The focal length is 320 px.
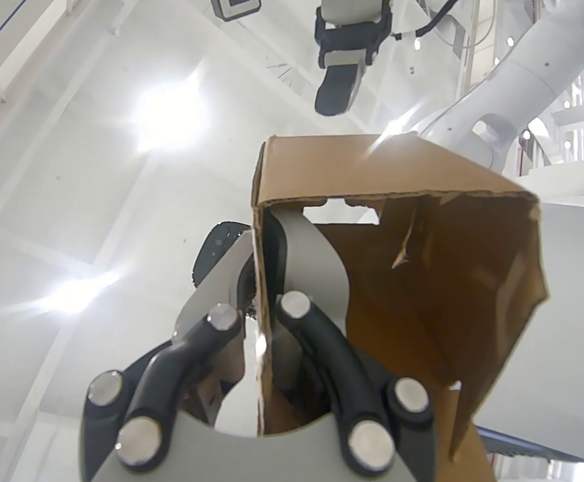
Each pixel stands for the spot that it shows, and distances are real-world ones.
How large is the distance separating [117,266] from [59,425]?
210.9 cm

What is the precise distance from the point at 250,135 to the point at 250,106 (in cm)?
41.2

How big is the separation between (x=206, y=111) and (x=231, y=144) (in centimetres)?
54.8

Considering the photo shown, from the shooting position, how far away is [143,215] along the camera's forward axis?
3.780 m

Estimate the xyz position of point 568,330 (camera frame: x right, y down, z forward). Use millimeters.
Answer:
(226, 73, 278)

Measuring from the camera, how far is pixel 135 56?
3681 millimetres

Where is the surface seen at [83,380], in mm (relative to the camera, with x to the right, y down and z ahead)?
(-2541, 1747, 3563)

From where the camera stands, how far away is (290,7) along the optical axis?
437.4 cm

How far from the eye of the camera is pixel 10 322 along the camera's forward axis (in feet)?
10.753

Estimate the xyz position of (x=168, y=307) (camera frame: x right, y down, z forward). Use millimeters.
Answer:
(-1544, 854, 3901)

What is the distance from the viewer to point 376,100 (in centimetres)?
501.7

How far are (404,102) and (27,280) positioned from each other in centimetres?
601.6

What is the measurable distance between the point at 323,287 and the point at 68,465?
17.048 ft

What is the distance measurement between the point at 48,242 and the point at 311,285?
4431 mm

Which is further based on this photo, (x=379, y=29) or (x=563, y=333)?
(x=563, y=333)

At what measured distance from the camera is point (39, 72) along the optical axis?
10.772ft

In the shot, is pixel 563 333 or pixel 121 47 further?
pixel 121 47

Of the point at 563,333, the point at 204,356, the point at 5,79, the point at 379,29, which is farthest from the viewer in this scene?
the point at 5,79

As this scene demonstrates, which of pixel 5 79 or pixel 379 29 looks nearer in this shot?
pixel 379 29

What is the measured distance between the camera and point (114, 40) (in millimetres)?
3584

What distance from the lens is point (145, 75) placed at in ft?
12.268

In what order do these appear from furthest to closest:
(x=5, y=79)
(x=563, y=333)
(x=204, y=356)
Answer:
(x=5, y=79), (x=563, y=333), (x=204, y=356)

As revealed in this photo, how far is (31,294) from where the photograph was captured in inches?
132.19
